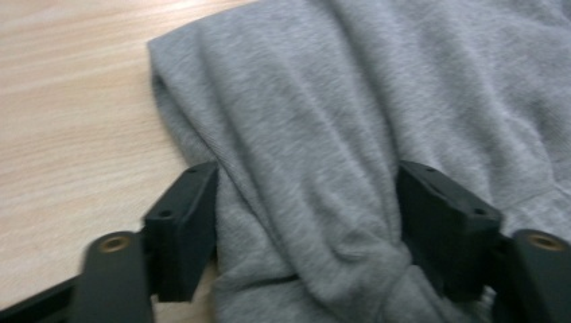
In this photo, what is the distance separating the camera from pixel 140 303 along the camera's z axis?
4.9 cm

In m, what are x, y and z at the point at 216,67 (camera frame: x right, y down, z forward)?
(-0.023, -0.032, 0.101)

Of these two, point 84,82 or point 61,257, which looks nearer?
point 61,257

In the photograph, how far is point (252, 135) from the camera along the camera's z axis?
9.3 cm

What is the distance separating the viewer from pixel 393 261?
0.08 meters

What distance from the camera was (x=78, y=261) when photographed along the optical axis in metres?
0.09

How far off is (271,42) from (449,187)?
0.08m

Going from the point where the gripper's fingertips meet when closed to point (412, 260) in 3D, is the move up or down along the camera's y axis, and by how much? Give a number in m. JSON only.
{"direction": "down", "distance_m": 0.022}

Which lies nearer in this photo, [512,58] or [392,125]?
[392,125]

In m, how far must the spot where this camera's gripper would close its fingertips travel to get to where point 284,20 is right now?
0.07

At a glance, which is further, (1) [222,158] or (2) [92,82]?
(2) [92,82]

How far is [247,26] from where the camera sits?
0.11 meters

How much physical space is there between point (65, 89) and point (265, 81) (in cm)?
8.5

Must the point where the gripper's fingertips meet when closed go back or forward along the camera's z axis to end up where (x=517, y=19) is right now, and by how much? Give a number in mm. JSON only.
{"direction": "forward", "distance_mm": 37}

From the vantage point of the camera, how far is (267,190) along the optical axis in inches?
3.46

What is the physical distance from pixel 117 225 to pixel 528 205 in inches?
5.37

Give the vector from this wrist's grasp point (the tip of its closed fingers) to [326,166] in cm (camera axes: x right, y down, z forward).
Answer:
(0.3, -0.5, -2.1)

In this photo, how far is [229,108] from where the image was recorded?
9.6cm

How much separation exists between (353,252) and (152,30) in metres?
0.13

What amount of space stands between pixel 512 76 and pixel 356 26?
0.222ft

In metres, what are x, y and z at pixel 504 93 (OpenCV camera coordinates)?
(0.088, -0.027, 0.115)

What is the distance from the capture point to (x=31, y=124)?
0.11 m

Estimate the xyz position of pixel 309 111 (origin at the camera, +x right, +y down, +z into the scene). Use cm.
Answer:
(0.8, -1.7, 9.8)

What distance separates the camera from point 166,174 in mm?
108
